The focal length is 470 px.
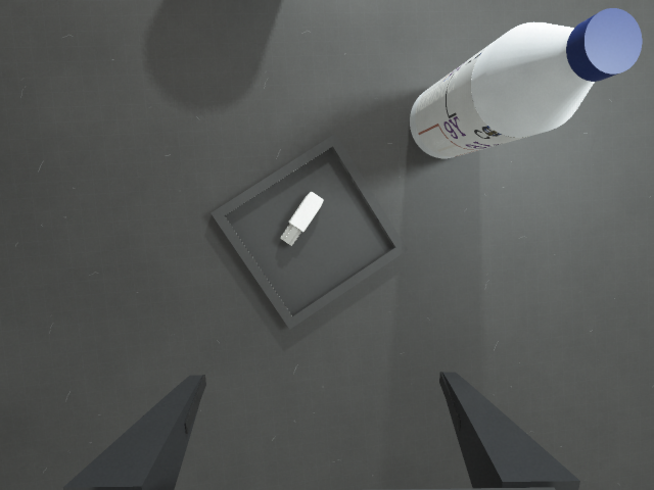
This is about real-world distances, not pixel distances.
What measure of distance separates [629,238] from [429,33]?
27.2 cm

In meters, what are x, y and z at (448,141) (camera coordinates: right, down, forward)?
(0.093, -0.080, 0.364)

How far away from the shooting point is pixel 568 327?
1.482 feet

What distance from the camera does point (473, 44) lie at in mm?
419

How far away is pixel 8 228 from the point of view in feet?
1.23

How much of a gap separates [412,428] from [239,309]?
19.3 cm

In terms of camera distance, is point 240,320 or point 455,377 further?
point 240,320

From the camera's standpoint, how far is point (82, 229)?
38.2cm

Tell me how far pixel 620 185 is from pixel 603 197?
0.02 metres

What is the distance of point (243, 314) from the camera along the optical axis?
40.5cm

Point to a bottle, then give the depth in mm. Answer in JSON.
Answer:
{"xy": [522, 84], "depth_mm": 260}

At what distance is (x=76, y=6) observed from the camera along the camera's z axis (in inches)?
14.55

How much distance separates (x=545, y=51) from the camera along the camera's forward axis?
9.71 inches

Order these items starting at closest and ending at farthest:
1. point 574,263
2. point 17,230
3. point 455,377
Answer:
point 455,377 < point 17,230 < point 574,263

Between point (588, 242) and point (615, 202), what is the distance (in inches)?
1.83

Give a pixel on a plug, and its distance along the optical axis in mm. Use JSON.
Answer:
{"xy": [301, 217], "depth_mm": 390}

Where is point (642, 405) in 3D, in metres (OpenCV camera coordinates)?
(0.312, 0.159, 0.469)

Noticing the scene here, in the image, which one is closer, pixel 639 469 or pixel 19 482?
pixel 19 482

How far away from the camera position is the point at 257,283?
0.41 metres
